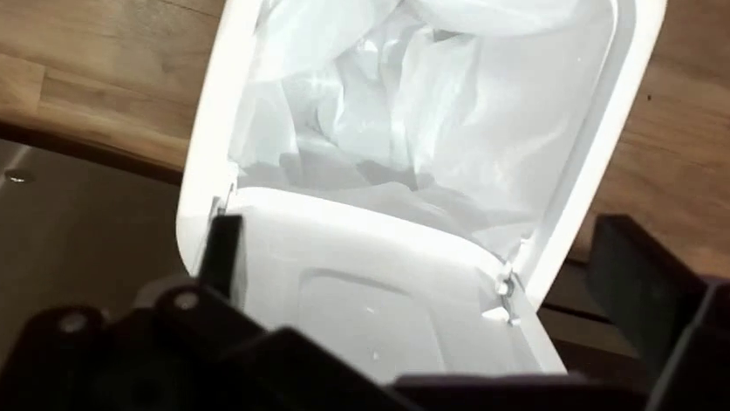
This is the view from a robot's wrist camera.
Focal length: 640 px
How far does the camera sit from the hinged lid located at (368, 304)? around 48.9 centimetres
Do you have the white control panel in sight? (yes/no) no
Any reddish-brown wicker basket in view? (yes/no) no
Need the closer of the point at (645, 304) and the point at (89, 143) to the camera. the point at (645, 304)
